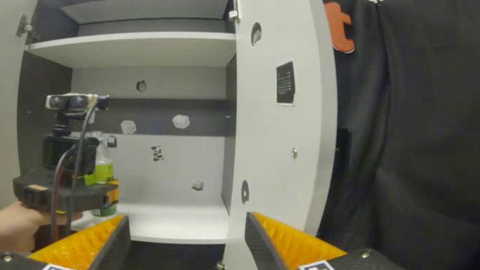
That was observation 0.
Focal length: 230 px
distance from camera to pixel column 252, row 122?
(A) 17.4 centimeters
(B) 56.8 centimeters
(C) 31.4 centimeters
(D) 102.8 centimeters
C

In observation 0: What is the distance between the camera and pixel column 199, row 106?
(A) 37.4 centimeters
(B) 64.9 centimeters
B

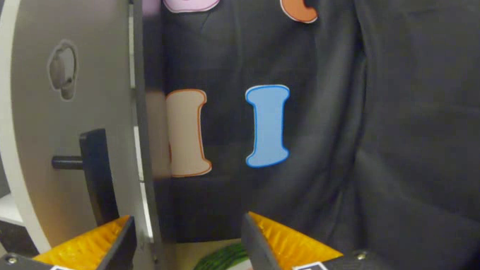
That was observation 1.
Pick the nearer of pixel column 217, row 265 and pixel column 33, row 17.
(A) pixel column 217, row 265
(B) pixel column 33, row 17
B

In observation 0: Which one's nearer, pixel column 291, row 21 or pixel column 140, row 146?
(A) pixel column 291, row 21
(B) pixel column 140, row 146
A

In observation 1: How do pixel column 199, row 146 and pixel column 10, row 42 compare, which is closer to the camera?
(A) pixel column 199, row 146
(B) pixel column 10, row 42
B

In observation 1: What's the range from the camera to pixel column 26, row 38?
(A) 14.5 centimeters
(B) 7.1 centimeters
B

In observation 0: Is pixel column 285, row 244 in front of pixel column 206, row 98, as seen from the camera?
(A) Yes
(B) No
A

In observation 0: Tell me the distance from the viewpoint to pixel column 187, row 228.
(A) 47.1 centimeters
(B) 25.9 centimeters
A

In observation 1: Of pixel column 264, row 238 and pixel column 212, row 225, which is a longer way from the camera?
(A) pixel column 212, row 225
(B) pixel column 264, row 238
A

